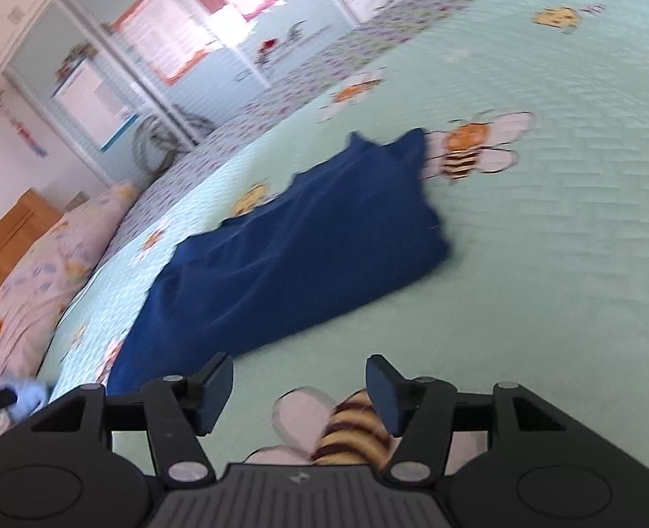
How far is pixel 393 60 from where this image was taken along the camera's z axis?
0.693m

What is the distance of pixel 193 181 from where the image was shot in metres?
1.079

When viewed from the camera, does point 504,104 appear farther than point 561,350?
Yes

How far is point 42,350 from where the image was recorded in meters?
0.882

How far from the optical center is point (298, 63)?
217.7 cm

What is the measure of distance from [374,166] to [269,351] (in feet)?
0.670

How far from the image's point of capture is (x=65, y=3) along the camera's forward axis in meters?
1.644

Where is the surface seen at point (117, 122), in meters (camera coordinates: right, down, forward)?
(-1.439, -1.005, 2.240)

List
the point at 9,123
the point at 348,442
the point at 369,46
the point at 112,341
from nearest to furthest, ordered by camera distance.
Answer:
the point at 348,442
the point at 112,341
the point at 369,46
the point at 9,123

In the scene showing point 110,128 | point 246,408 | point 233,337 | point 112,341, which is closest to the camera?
point 246,408

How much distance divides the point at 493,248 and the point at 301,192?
0.826 feet

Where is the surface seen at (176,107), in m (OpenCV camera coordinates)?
(-0.986, -1.070, 2.268)

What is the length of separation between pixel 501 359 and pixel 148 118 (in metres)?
2.664

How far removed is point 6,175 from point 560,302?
253.4 centimetres

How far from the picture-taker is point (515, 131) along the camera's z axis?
0.312 meters

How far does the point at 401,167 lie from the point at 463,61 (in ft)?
0.981

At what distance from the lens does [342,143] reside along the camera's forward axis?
0.534 metres

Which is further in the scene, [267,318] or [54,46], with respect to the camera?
[54,46]

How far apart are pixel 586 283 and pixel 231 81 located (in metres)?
2.475

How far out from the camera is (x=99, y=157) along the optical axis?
2.357 m

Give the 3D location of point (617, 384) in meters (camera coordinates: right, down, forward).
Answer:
(0.143, 0.056, 0.135)

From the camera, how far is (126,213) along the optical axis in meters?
1.568

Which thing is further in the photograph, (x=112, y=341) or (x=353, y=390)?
(x=112, y=341)
